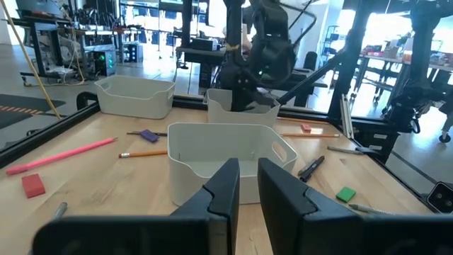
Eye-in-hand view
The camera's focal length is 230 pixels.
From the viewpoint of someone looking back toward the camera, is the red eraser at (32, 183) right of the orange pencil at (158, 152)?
yes

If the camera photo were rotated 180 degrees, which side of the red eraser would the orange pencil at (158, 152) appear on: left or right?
left

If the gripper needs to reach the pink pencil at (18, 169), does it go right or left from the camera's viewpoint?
left

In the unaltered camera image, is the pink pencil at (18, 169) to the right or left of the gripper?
left

